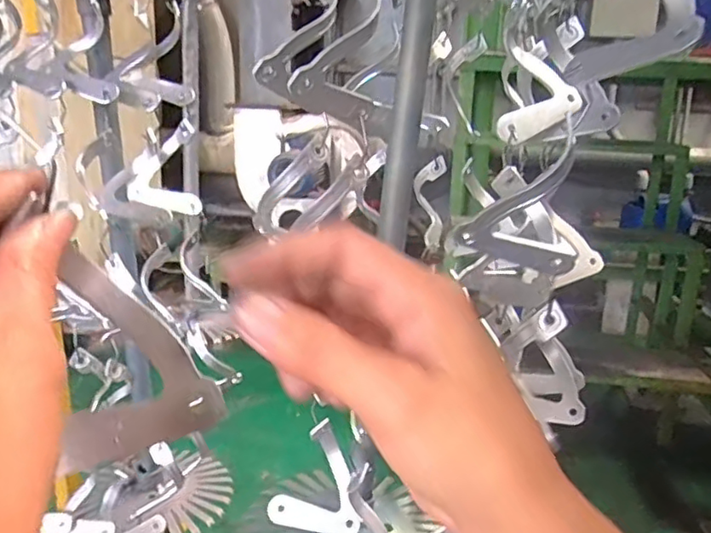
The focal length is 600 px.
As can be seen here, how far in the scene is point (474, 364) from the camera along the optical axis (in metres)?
0.19

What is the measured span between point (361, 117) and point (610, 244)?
78.86 inches

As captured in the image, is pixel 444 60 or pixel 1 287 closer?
pixel 1 287

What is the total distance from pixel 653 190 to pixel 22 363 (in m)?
2.22

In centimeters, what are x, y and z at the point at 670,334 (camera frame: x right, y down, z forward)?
(100.1, 21.5, 185.4)

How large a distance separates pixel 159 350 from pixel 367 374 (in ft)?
0.29

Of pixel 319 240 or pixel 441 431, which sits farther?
pixel 319 240

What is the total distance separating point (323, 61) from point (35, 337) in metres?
0.24

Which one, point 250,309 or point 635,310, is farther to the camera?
point 635,310

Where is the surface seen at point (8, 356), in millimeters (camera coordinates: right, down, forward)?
(-83, 22, 148)

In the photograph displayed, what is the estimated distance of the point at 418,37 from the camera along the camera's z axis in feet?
1.49

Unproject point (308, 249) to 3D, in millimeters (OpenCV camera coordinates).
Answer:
(-16, -6, 203)

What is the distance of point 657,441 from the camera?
6.421 ft

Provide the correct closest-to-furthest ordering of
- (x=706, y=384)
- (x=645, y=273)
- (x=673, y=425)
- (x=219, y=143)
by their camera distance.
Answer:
(x=706, y=384)
(x=673, y=425)
(x=645, y=273)
(x=219, y=143)

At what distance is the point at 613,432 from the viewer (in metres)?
2.06

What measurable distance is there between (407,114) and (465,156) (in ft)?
0.46

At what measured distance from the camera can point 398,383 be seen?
0.18 m

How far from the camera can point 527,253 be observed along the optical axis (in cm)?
37.0

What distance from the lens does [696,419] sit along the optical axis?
1808 millimetres

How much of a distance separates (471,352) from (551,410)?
332 millimetres

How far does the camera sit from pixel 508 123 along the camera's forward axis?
0.39 m

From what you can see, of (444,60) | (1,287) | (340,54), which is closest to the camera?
(1,287)

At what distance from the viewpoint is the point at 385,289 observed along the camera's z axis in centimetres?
20.1
